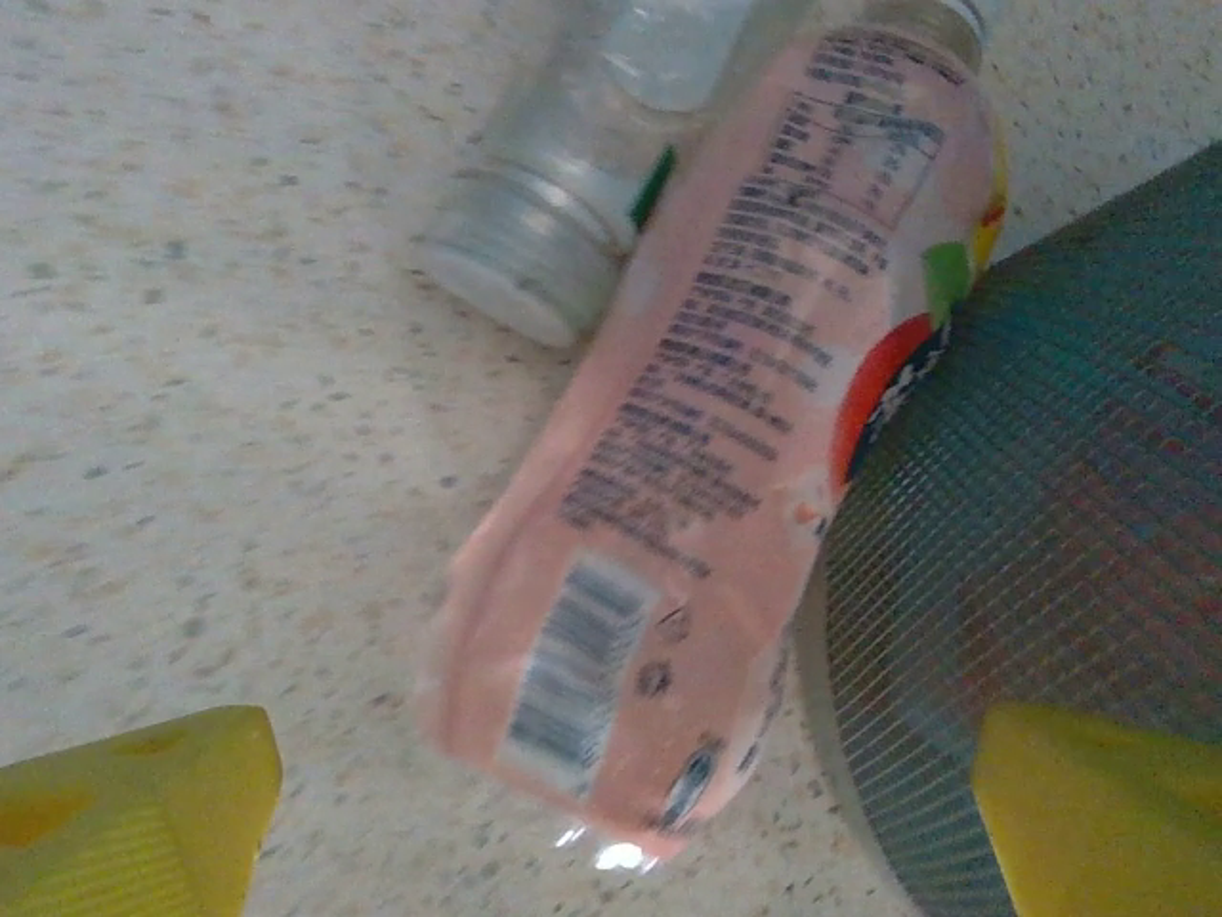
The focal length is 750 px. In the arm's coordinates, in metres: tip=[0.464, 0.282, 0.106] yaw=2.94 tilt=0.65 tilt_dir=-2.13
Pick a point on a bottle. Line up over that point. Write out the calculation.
Bottle: pixel (604, 673)
Where the gripper would land: (576, 705)
Offset right in the picture ≈ 0.005 m
Offset up in the picture ≈ 0.005 m
Picture right, in the arm's axes = (cos(yaw), sin(yaw)) = (cos(2.94), sin(2.94)) = (-0.980, 0.200)
Picture up, in the arm's axes = (-sin(yaw), cos(yaw)) = (-0.200, -0.980)
Move = offset right × picture right + offset up × picture up = 0.005 × (-0.980, 0.200) + 0.005 × (-0.200, -0.980) = (-0.006, -0.004) m
Goal = tip + move = (0.464, 0.282) + (-0.006, -0.004) = (0.458, 0.278) m
Length of the move = √((-0.006)² + (-0.004)²) = 0.007 m
Lined up before the move (within 0.02 m)? 0.007 < 0.02, so yes
